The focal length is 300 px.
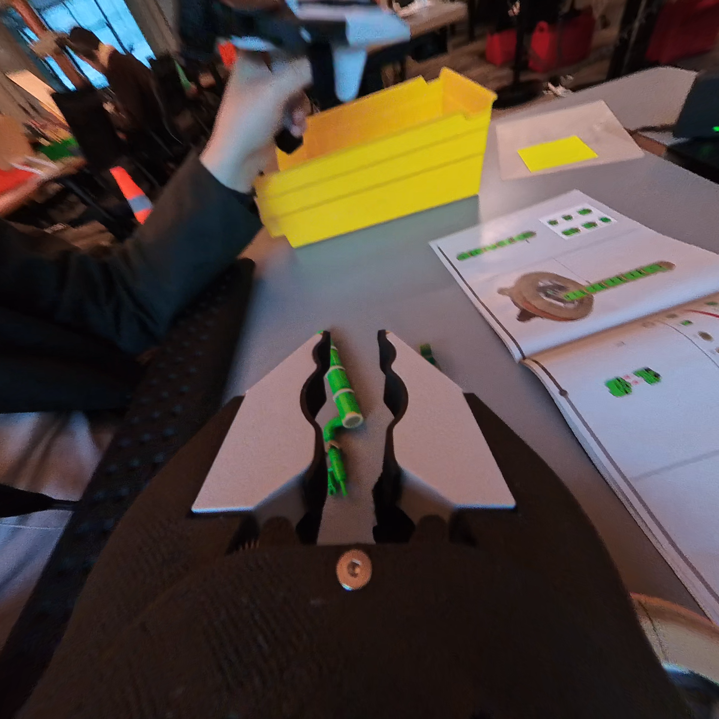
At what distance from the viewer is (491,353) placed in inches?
9.49

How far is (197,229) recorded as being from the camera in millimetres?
316

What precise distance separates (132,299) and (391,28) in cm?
36.7

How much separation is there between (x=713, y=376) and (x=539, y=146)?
411 millimetres

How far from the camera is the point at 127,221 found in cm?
221.9

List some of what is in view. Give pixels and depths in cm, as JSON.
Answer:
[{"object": "counter", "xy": [350, 280], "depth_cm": 35.4}, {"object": "open booklet", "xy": [583, 311], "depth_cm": 23.8}, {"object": "green lego stalk", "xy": [342, 393], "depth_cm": 23.5}]

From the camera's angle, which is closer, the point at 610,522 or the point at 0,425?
the point at 610,522

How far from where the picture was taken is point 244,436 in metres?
0.080

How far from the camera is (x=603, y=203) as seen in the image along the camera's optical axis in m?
0.320

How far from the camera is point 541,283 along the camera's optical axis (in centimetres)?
27.2

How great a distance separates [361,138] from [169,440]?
526 millimetres

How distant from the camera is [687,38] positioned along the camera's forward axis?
2073 mm

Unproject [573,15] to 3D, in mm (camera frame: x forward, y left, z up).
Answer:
(2516, -1788, 2872)

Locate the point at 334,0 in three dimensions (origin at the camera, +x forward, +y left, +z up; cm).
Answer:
(26.5, 2.2, 31.5)

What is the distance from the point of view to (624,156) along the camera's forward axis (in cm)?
36.5

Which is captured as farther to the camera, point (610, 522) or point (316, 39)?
point (316, 39)

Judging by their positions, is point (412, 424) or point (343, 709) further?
point (412, 424)

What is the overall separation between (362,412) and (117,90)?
3.534 meters
